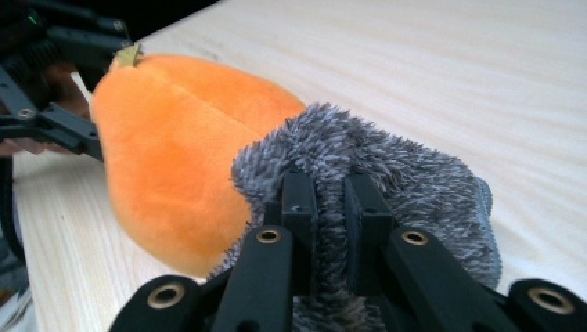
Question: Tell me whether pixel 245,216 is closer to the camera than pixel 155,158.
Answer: Yes.

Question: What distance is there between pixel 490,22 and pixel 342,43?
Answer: Close to 162mm.

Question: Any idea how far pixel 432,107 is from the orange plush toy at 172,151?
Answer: Looks like 212mm.

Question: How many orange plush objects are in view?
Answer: There is one orange plush object in view.

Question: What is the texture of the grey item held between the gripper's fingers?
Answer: It has a fluffy, shaggy texture with tufted fibres.

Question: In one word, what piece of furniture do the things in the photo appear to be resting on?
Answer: Table

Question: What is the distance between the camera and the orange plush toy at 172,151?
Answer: Close to 143mm.

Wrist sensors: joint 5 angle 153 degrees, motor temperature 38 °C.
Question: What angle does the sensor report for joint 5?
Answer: Joint 5 is reported at 153 degrees.

